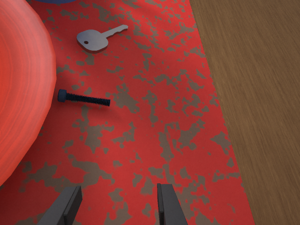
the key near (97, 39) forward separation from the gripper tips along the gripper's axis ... 11.9 cm
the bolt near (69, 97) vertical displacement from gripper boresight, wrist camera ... up 3.4 cm
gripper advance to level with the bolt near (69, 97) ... 6.2 cm
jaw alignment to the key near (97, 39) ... left 3.0 cm, up 7.6 cm
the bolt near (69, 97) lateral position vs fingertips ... left 4.1 cm
